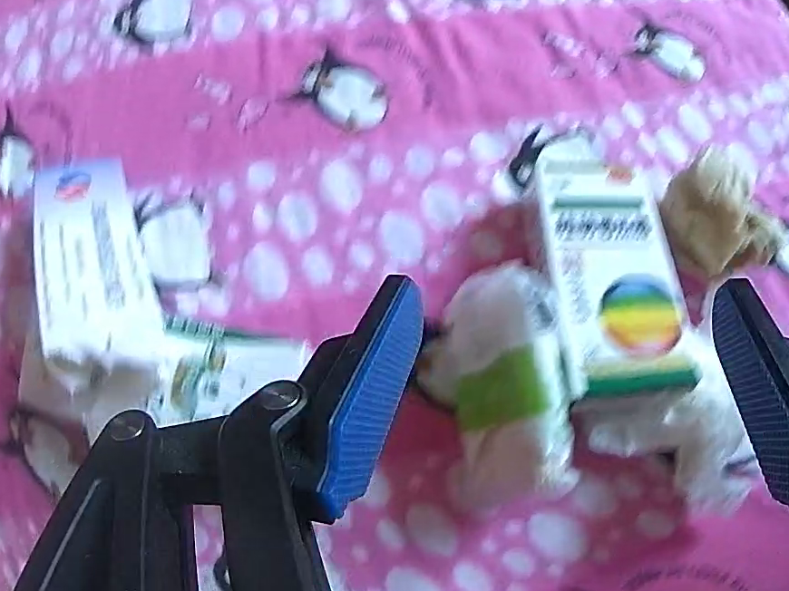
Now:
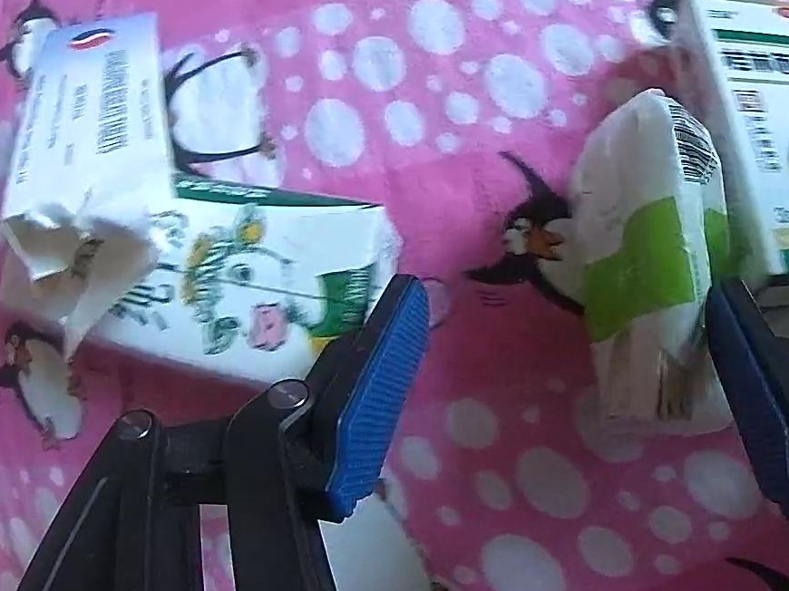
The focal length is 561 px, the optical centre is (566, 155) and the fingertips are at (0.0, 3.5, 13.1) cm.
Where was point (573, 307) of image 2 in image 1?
[446, 407]
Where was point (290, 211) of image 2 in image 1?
[243, 343]
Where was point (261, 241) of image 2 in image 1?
[224, 365]
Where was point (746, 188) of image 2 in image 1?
[563, 335]
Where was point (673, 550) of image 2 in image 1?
[521, 581]
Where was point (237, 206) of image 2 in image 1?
[205, 341]
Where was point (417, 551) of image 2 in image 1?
[339, 576]
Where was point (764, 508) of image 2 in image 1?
[589, 553]
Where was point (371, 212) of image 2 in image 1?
[297, 349]
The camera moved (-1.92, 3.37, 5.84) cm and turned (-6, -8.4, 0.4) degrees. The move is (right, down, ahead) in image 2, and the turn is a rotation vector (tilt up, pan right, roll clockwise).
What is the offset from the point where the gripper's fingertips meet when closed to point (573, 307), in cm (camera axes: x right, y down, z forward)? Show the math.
Same point in image 1: (446, 407)
Lens distortion: too large to triangulate
Estimated depth ≈ 15.6 cm
Right of the camera = (x - centre x) · depth / focal length = (573 - 566) · 15.6 / 561 = 0.2 cm
Down from the camera = (y - centre y) · depth / focal length = (307 - 155) · 15.6 / 561 = 4.2 cm
Offset = (right, down, depth) - fingertips = (0.2, 4.2, 15.6) - (0.0, 3.5, 13.1) = (0.2, 0.7, 2.5) cm
Between the fingers? no
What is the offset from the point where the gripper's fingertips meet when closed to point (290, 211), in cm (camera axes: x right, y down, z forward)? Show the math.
Same point in image 1: (243, 343)
Lens distortion: too large to triangulate
Estimated depth ≈ 11.8 cm
Right of the camera ≈ -6.4 cm
Down from the camera ≈ 1.3 cm
Offset = (right, down, depth) - fingertips = (-6.4, 1.3, 11.8) - (0.0, 3.5, 13.1) = (-6.4, -2.2, -1.3) cm
Between the fingers? no
